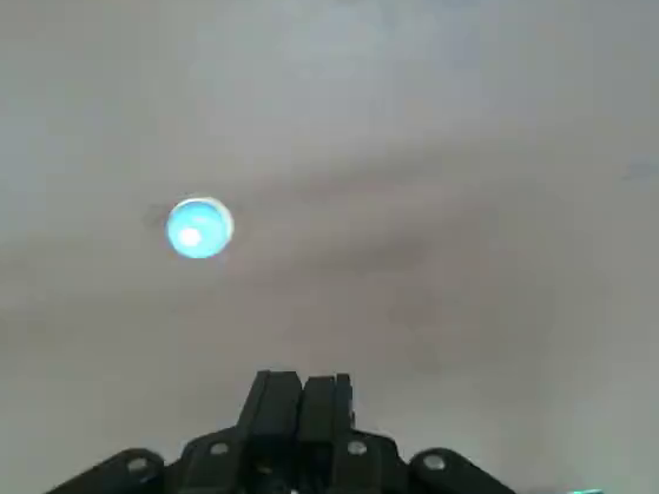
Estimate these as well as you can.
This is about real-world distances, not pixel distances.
Point (420, 249) lies at a distance from point (153, 43) of about 12.8 in.
In this photo, of point (24, 467) and point (337, 186), the more distant one is point (24, 467).
The range from the camera to point (408, 380) is 21.0 in.
